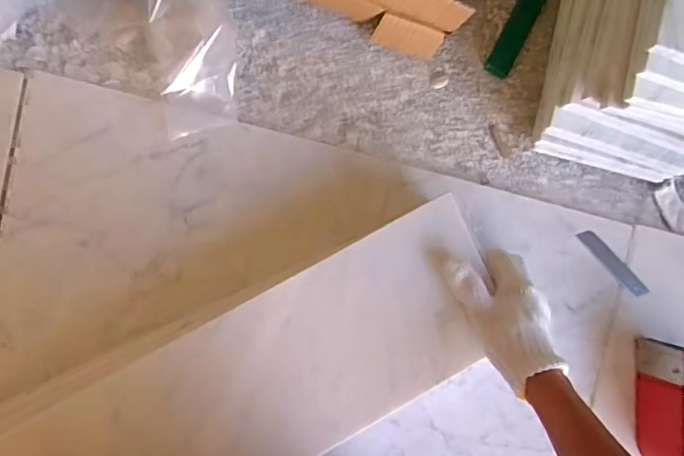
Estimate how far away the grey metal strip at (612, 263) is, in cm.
55.8
